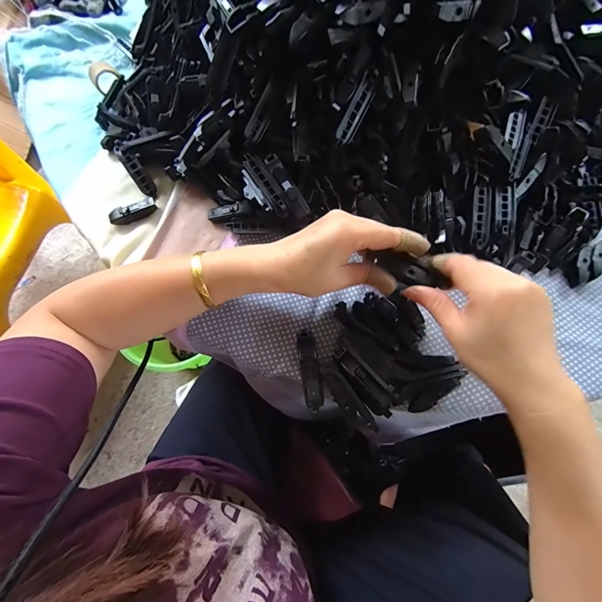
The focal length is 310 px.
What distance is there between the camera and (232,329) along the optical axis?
30.6 cm

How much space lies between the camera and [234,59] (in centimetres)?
28.9

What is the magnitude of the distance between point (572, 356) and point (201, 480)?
17.25 inches

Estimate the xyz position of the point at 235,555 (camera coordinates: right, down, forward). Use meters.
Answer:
(-0.057, 0.223, 0.267)

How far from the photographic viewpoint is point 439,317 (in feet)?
0.775

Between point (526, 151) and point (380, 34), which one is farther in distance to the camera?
point (526, 151)

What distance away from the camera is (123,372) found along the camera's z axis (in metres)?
1.072

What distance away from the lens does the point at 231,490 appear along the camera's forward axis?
38.0 centimetres

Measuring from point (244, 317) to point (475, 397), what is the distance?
0.233 metres

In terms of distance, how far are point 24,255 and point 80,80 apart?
65.4 cm

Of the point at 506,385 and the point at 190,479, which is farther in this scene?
the point at 190,479

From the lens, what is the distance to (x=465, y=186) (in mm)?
314

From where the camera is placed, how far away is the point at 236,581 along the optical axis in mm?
252

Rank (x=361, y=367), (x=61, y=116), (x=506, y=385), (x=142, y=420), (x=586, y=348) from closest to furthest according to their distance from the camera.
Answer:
(x=506, y=385) → (x=361, y=367) → (x=586, y=348) → (x=61, y=116) → (x=142, y=420)

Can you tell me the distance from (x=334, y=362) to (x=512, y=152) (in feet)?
0.917

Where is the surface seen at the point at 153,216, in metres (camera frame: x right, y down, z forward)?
(-0.168, -0.097, 0.349)

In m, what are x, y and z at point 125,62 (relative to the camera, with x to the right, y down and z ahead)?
(-0.258, -0.350, 0.448)

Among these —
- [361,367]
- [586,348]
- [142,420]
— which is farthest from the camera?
[142,420]

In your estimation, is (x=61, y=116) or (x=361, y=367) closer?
(x=361, y=367)

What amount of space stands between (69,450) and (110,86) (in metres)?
0.439

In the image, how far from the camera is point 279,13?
26.0cm

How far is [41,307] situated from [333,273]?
26.1 cm

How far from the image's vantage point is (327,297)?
1.037 ft
